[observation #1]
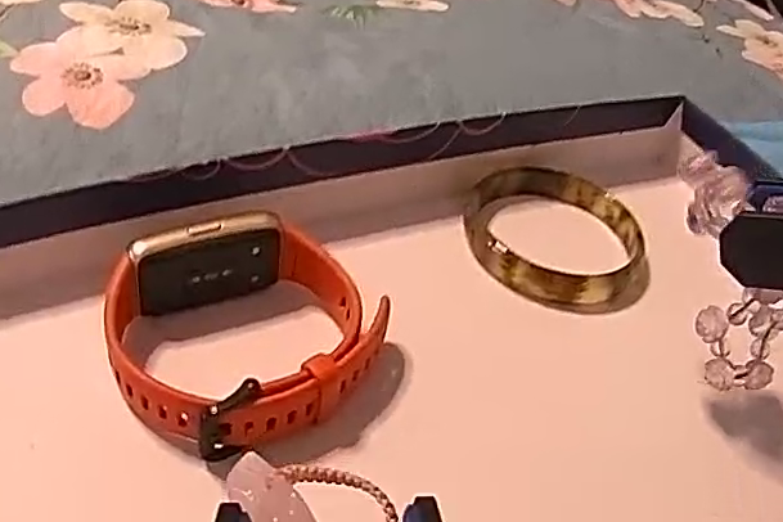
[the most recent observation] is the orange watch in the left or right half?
Left.
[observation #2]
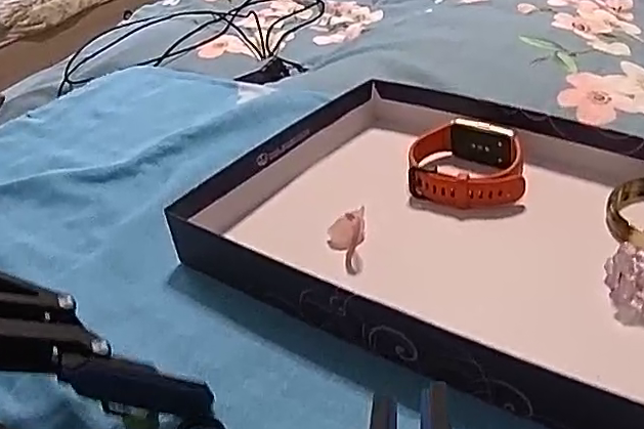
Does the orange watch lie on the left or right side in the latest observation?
Right.
